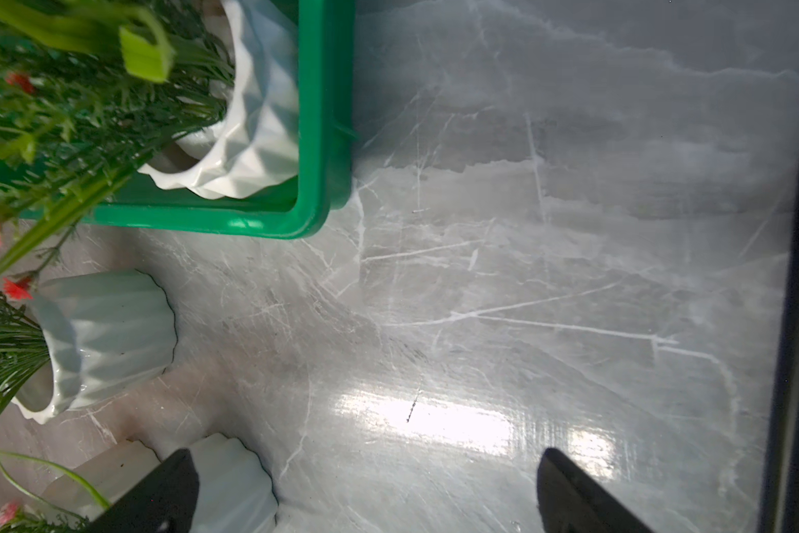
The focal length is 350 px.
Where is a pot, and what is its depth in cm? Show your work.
Pixel: (104, 315)
Edge pixels: (63, 278), (108, 397)
Size in pixels = √((108 - 63)² + (397 - 278)²) = 127 px
Physical size ≈ 8.6 cm
Distance from the camera = focal length · physical size / size in pixels = 350 · 8.6 / 127 = 23.7 cm
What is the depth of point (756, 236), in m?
0.14
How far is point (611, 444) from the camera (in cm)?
17.1
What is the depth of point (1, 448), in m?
0.45
